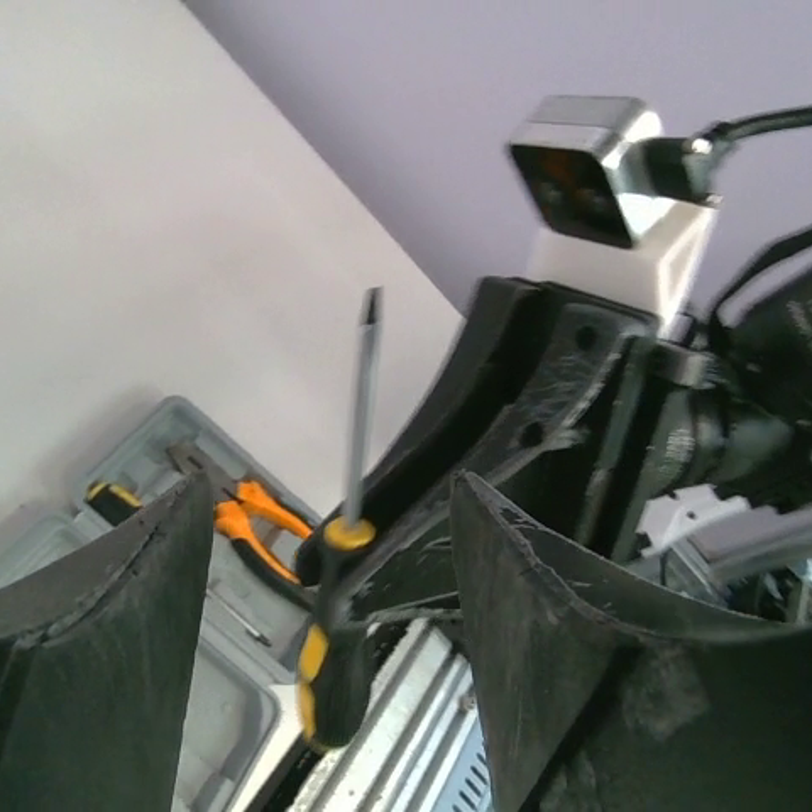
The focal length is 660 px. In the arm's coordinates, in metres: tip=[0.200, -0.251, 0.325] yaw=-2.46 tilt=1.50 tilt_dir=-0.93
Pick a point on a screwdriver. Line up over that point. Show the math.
Screwdriver: at (337, 658)
Spot straight below the gripper: (47, 713)
Error right in the image ≈ 0.042 m
Error up in the image ≈ -0.018 m (measured parallel to the ground, though from here the point appears above the landing spot)
Image right, in the arm's axes = (cos(yaw), sin(yaw)) = (cos(-2.46), sin(-2.46)) = (-0.777, -0.630)
Image up, in the arm's axes = (-sin(yaw), cos(yaw)) = (0.630, -0.777)
Move = error right × image right + error up × image up = 0.042 × (-0.777, -0.630) + (-0.018) × (0.630, -0.777) = (-0.044, -0.012) m
Target = tip + move = (0.200, -0.251) + (-0.044, -0.012) = (0.156, -0.263) m
Distance to move = √((-0.044)² + (-0.012)²) = 0.046 m
Lined up before the move (within 0.02 m)? 0.046 ≥ 0.02, so no
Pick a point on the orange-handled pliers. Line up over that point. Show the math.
Orange-handled pliers: at (242, 499)
Spot straight below the gripper: (47, 713)
Error right in the image ≈ 0.099 m
Error up in the image ≈ 0.150 m
Image right, in the arm's axes = (cos(yaw), sin(yaw)) = (cos(-2.46), sin(-2.46)) = (-0.777, -0.630)
Image up, in the arm's axes = (-sin(yaw), cos(yaw)) = (0.630, -0.777)
Move = error right × image right + error up × image up = 0.099 × (-0.777, -0.630) + 0.150 × (0.630, -0.777) = (0.018, -0.179) m
Target = tip + move = (0.200, -0.251) + (0.018, -0.179) = (0.218, -0.430) m
Distance to move = √(0.018² + (-0.179)²) = 0.180 m
Lined up before the move (within 0.02 m)? 0.180 ≥ 0.02, so no
